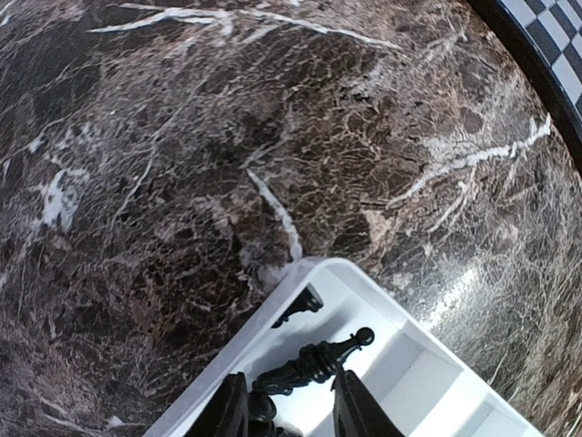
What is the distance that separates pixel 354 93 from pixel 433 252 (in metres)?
0.086

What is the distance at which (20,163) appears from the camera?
0.120 meters

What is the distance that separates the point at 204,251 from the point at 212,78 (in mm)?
79

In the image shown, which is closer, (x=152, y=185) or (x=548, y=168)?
(x=152, y=185)

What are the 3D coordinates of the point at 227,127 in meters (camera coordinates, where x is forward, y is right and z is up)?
(0.132, -0.024, 0.040)

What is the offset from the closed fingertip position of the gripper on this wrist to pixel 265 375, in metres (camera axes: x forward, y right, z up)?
(0.028, -0.010, -0.012)

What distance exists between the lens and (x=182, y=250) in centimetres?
12.7

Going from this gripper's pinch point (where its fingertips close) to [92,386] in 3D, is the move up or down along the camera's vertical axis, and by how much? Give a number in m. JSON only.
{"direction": "down", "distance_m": 0.028}

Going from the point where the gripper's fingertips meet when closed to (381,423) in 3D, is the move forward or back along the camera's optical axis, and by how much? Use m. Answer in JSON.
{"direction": "back", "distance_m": 0.033}

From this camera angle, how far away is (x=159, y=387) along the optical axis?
0.401 ft

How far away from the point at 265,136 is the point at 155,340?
0.103 m

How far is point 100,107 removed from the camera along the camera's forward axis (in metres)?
0.126

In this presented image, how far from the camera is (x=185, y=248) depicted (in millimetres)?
127

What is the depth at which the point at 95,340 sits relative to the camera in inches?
4.73

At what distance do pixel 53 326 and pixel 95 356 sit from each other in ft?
0.089

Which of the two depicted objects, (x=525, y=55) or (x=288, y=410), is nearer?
(x=288, y=410)

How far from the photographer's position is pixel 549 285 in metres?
0.148

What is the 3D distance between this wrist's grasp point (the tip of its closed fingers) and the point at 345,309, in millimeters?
47

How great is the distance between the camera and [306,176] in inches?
5.29

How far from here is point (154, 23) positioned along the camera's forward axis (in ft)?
0.429

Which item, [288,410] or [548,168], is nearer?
[288,410]

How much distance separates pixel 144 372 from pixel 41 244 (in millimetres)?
79

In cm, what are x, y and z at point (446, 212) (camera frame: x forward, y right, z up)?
(14.1, 8.1, 0.3)

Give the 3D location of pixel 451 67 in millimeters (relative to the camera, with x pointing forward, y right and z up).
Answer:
(147, 97, 87)

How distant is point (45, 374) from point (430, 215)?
0.212 metres
